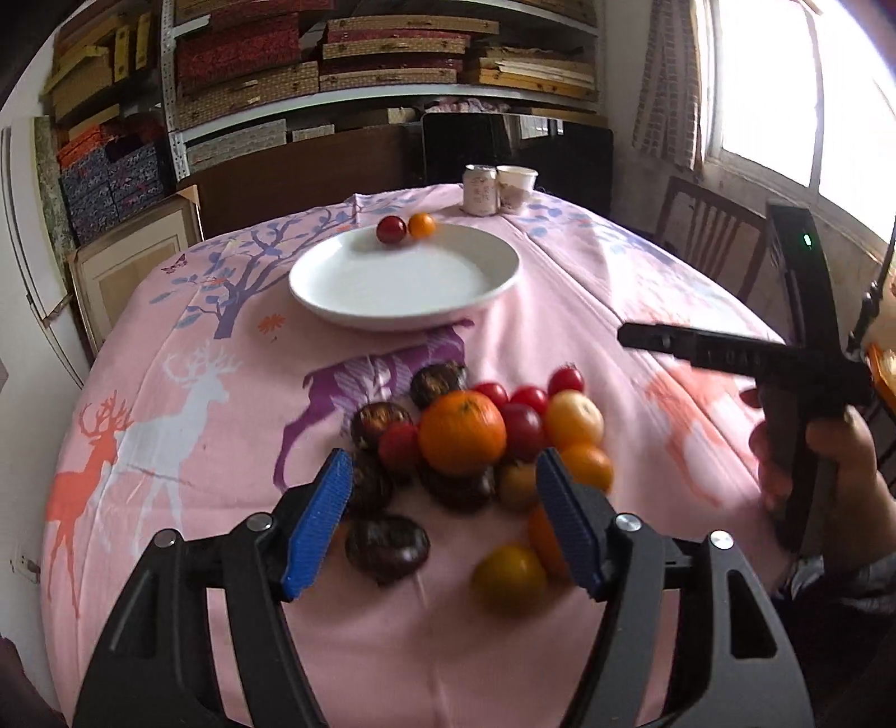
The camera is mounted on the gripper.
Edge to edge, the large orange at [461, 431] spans 4.6cm.
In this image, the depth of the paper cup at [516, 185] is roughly 55.1cm.
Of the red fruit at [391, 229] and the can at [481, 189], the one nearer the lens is the red fruit.
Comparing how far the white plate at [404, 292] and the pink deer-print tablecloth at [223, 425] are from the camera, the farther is the white plate.
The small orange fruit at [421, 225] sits 44.3cm from the camera.
